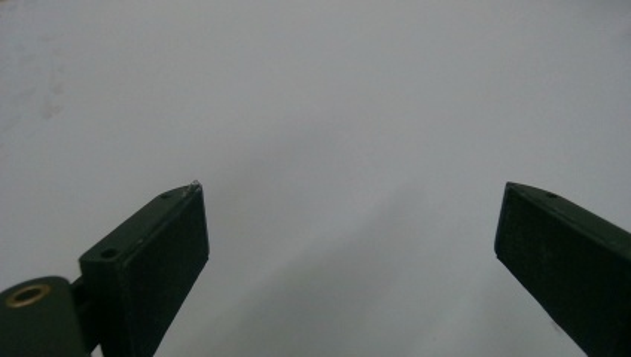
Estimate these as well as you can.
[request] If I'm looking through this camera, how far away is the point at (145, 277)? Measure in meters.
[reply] 0.066m
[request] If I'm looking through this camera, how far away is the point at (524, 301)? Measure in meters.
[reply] 0.129m
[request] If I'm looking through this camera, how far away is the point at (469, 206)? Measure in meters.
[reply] 0.155m
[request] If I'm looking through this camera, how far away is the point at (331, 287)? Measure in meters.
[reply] 0.136m
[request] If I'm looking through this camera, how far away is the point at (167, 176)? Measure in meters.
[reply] 0.172m
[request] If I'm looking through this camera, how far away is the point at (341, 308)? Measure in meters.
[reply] 0.131m
